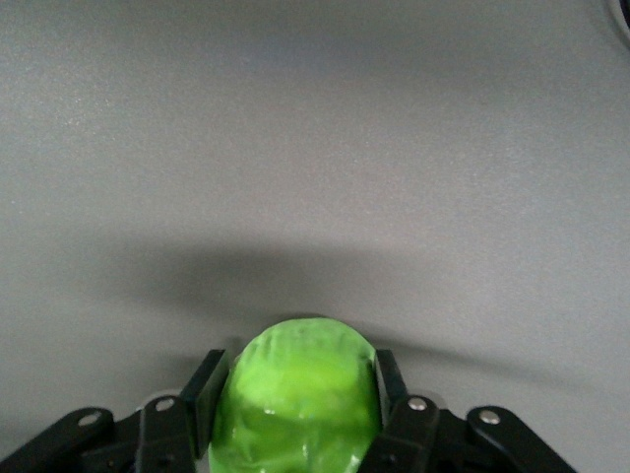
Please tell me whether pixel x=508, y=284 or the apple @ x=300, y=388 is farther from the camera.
pixel x=508, y=284

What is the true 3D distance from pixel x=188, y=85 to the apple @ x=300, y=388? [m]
around 0.137 m

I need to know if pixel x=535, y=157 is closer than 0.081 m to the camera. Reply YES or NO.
NO

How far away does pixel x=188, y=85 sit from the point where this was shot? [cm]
around 17.0 cm

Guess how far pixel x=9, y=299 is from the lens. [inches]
around 7.2 in

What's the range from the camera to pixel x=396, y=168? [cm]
around 16.8 cm

